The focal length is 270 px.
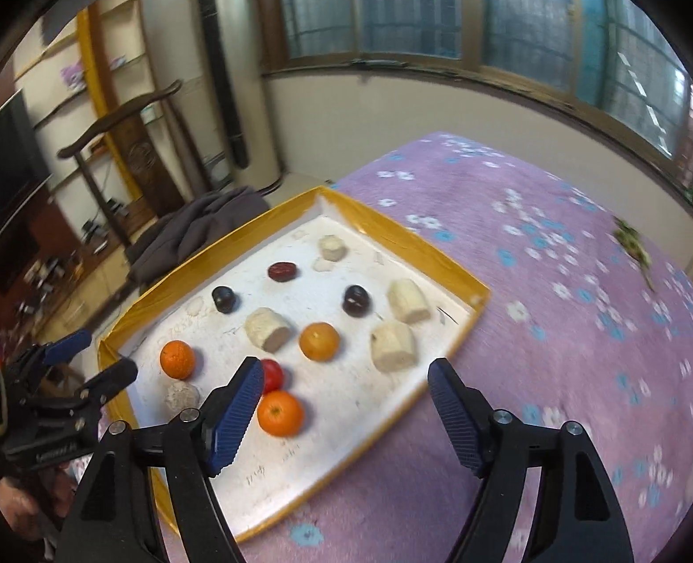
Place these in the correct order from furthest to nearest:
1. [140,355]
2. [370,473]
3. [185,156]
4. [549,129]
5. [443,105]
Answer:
[185,156]
[443,105]
[549,129]
[140,355]
[370,473]

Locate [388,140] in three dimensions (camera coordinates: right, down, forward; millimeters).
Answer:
(230, -759, 1317)

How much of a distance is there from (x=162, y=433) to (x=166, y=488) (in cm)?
14.5

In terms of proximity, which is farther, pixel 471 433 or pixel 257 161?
pixel 257 161

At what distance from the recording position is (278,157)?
198.7 cm

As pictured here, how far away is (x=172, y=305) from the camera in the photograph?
244mm

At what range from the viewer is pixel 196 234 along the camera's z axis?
0.655m

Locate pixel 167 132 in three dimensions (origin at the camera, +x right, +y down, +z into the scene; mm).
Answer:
(-1156, -983, 1283)

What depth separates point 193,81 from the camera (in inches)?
47.75

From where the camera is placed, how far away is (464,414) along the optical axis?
7.6 cm

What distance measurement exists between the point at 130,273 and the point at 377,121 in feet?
4.349

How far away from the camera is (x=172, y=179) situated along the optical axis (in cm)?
69.3

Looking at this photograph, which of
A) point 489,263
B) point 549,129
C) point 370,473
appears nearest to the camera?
point 370,473

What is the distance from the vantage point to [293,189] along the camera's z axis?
1.858m

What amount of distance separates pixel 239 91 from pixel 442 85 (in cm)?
117.4

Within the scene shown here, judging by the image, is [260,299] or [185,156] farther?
[185,156]

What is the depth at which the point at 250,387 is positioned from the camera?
9.7 centimetres

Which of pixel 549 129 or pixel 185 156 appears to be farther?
pixel 185 156

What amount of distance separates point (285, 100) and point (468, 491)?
2.016m

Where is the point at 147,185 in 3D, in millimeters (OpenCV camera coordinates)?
(-612, -300, 636)

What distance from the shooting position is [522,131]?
0.830 m

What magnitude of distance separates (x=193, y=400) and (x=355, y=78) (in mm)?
1529

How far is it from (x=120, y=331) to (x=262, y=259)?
0.177 meters
